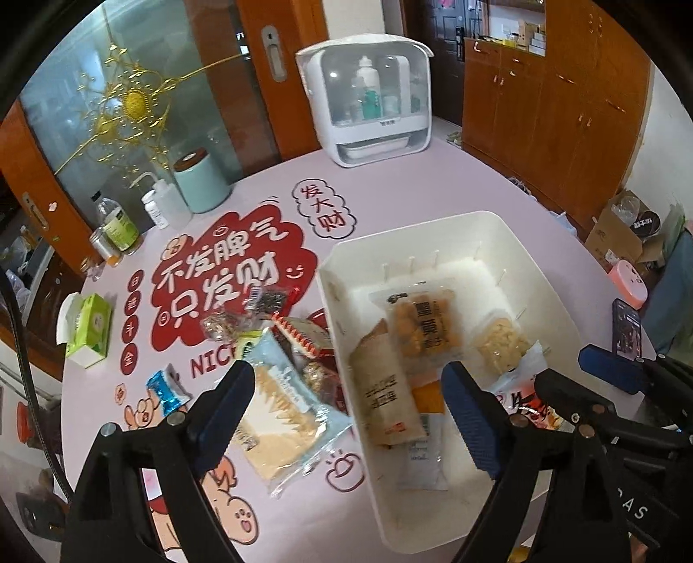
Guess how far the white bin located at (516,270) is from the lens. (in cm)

28.6 cm.

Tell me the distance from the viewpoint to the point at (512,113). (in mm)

1261 mm.

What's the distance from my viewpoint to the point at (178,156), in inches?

20.5 in.

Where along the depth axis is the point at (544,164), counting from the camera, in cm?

125.8 cm.

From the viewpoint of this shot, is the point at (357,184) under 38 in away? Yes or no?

Yes.

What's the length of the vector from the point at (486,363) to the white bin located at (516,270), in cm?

12.4 cm.

